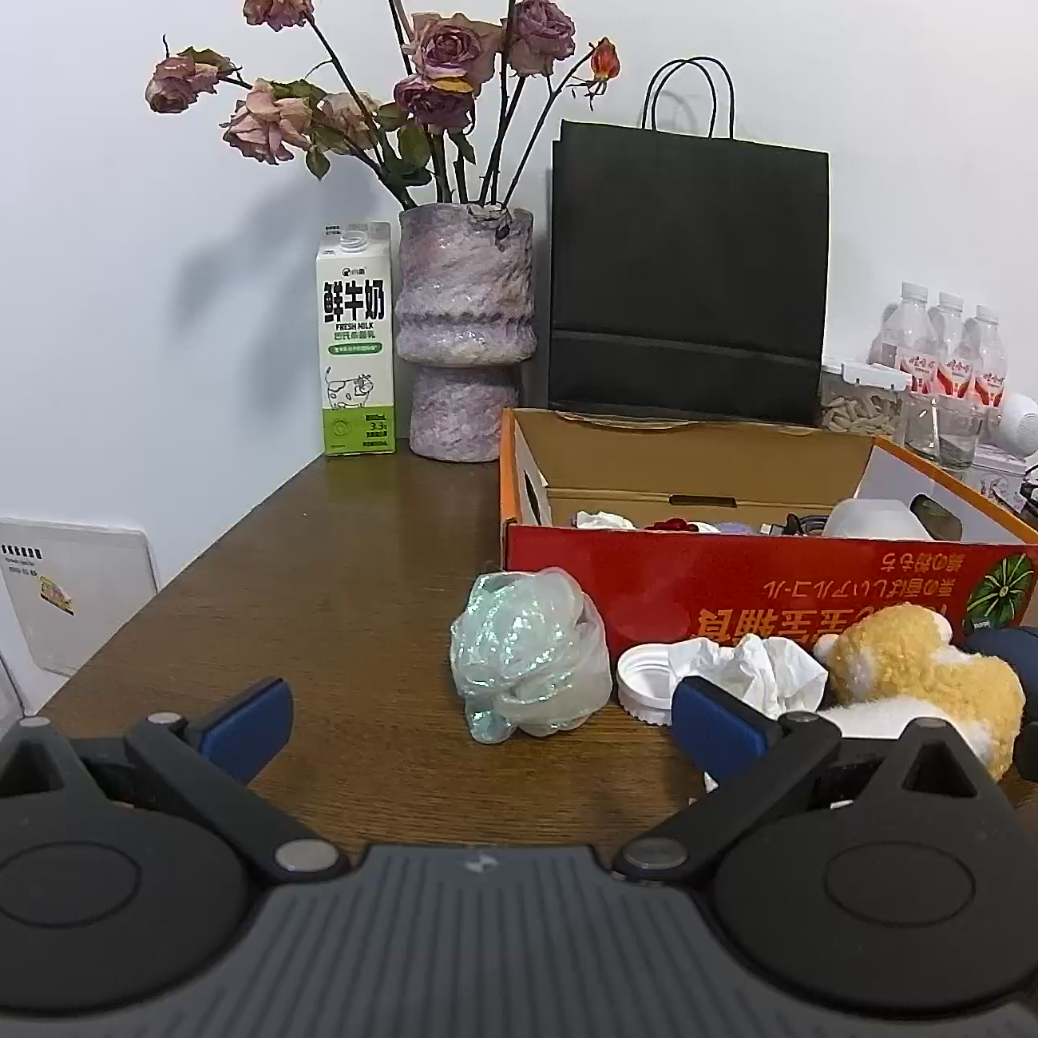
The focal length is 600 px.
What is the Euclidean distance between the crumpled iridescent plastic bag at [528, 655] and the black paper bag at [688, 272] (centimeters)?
42.2 cm
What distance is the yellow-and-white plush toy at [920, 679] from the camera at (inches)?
6.8 in
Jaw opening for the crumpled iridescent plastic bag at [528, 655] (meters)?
0.059 m
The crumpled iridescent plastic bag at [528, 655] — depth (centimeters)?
20.7 cm
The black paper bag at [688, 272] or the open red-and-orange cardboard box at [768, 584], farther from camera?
the black paper bag
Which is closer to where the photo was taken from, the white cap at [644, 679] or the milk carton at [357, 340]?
the white cap
